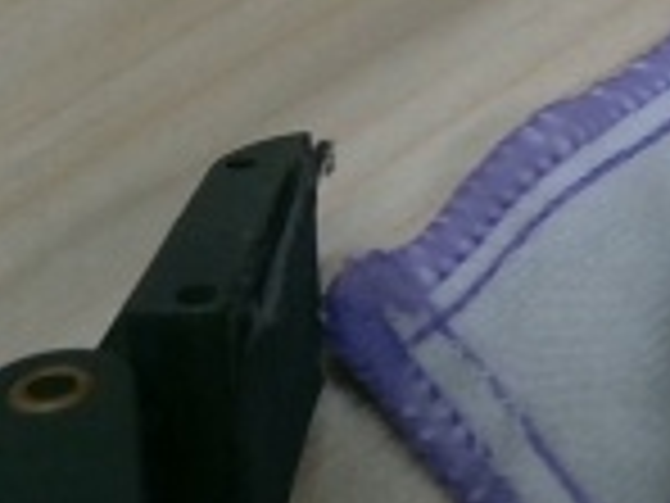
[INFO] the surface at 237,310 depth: 7cm.
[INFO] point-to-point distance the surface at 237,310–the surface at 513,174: 6cm.
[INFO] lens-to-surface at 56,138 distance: 12cm.
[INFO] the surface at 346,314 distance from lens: 11cm.
